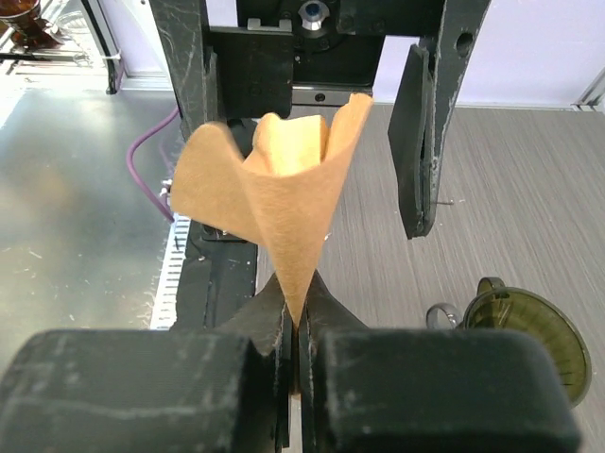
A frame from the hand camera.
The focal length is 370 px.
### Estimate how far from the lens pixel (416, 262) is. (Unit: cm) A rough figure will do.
Around 54 cm

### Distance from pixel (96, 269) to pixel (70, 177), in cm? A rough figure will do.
Around 19 cm

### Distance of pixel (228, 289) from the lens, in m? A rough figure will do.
Around 0.50 m

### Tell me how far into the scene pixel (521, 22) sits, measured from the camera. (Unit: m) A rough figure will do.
Around 0.69 m

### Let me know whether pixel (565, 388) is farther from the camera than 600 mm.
No

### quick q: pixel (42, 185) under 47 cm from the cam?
No

